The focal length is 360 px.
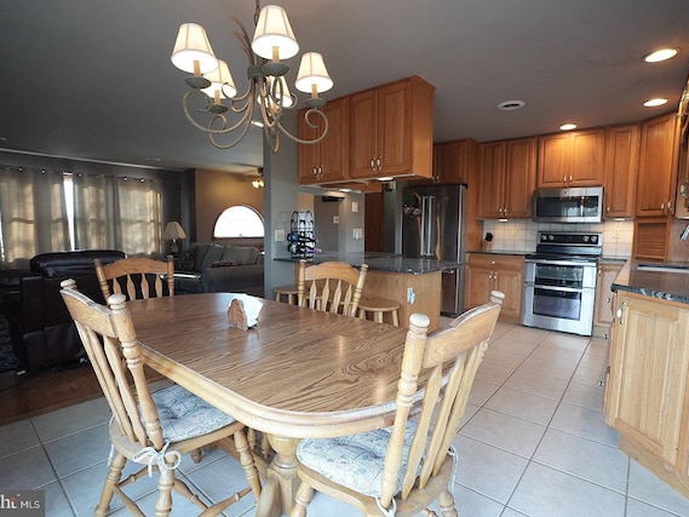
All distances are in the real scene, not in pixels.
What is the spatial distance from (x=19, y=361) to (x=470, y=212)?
15.4 ft

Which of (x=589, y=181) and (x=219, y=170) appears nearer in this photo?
(x=589, y=181)

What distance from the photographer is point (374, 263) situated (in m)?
3.00

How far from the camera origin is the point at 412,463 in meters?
0.85

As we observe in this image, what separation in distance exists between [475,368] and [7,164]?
739 centimetres

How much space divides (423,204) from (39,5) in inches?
150

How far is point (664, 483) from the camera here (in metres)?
1.62

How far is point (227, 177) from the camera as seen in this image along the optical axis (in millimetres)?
7506

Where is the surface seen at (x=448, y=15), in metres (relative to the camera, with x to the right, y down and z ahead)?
(0.53, -1.24, 1.85)

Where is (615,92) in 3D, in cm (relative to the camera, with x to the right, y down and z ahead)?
(215, -132, 285)

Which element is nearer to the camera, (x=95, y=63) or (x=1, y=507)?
(x=1, y=507)

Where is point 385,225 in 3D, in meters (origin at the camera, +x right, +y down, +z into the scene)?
(0.62, -0.49, 5.42)

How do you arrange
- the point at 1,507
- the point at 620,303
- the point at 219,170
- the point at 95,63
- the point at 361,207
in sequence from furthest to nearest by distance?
the point at 219,170
the point at 361,207
the point at 95,63
the point at 620,303
the point at 1,507

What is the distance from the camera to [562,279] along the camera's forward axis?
152 inches

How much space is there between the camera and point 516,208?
4381 mm

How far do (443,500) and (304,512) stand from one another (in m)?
0.41

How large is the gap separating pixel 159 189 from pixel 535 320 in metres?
6.90

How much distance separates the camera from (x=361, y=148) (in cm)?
299

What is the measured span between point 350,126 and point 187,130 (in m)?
2.32

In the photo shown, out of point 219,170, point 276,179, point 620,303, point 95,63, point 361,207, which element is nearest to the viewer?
point 620,303

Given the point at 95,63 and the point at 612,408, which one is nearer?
the point at 612,408

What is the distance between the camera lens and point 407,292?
278cm

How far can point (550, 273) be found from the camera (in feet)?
13.0
